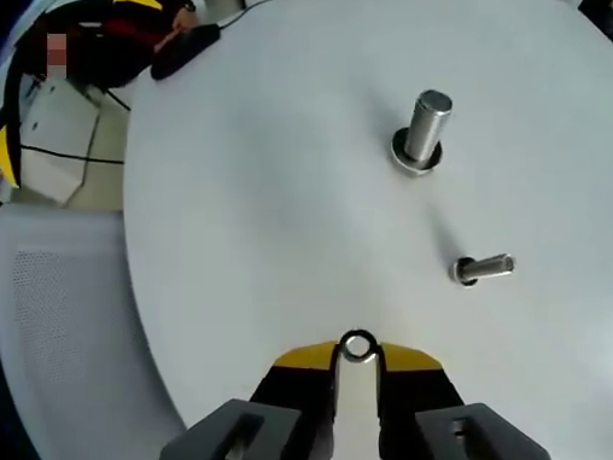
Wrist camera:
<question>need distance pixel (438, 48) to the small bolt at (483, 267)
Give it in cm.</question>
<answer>23.9</answer>
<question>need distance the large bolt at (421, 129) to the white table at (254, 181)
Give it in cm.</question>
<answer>12.8</answer>
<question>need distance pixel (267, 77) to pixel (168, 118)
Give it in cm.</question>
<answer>12.3</answer>
